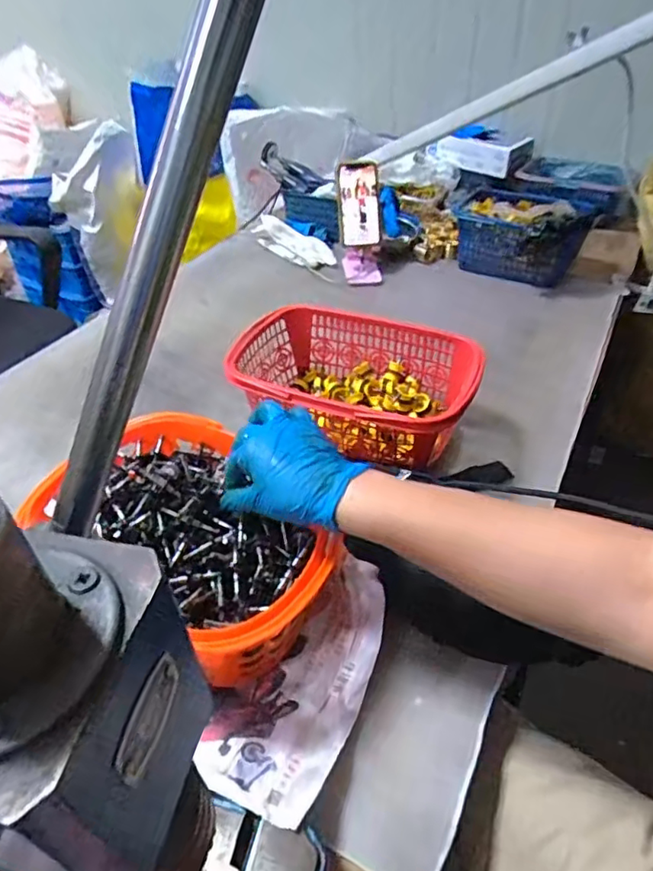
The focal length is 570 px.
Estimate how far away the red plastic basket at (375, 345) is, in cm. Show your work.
Edge pixels: (224, 356), (469, 404)
Actual size ≈ 30.9 cm
Size in the image = √((469 − 224)² + (404 − 356)²) = 250 px
Distance from the camera = focal length × actual size ÷ size in the image = 570 × 30.9 ÷ 250 = 70.5 cm
